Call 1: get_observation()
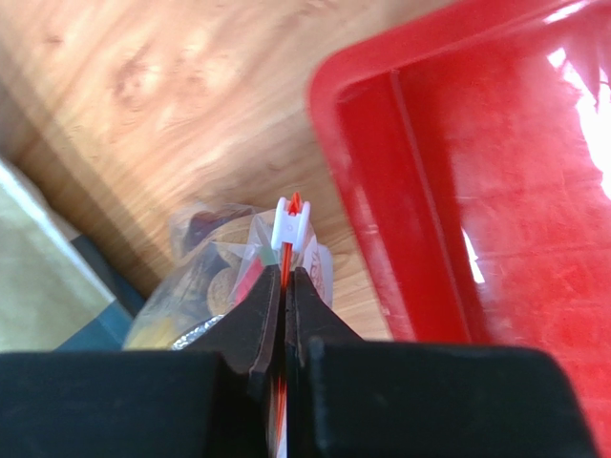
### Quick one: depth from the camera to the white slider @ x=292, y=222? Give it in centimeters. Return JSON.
{"answer_cm": 14}

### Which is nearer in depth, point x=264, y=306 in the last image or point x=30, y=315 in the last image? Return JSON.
{"answer": "point x=264, y=306 in the last image"}

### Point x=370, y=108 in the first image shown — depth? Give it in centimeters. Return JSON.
{"answer_cm": 20}

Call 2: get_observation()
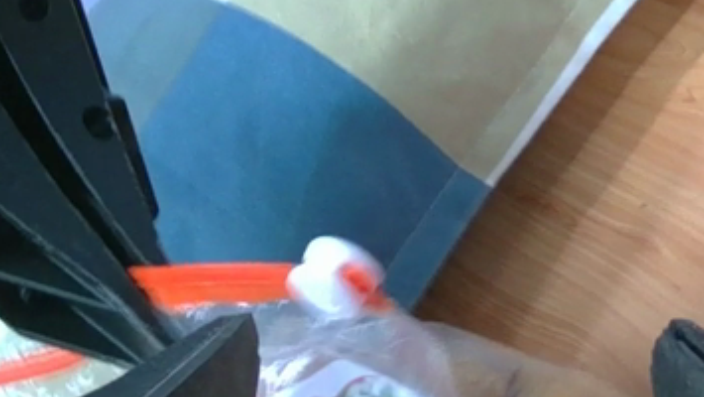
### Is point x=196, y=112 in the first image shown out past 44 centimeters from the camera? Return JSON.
{"answer": false}

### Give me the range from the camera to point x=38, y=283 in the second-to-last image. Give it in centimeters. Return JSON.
{"answer_cm": 31}

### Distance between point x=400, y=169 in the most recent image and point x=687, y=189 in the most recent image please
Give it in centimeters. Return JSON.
{"answer_cm": 15}

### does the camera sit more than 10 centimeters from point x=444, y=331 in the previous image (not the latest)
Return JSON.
{"answer": true}

